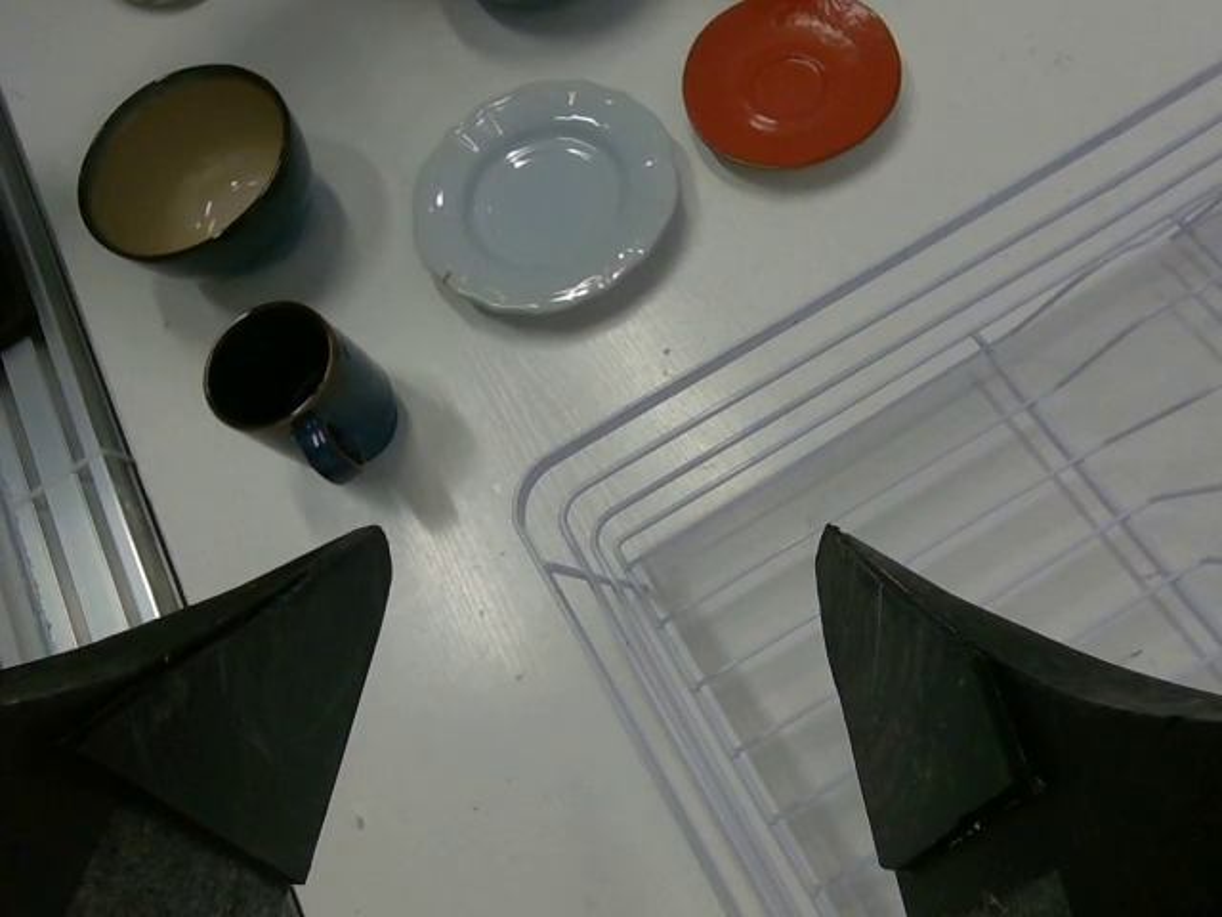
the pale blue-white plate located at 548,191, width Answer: 14.9cm
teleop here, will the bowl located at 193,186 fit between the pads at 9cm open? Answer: No
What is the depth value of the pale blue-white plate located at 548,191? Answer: 42.4cm
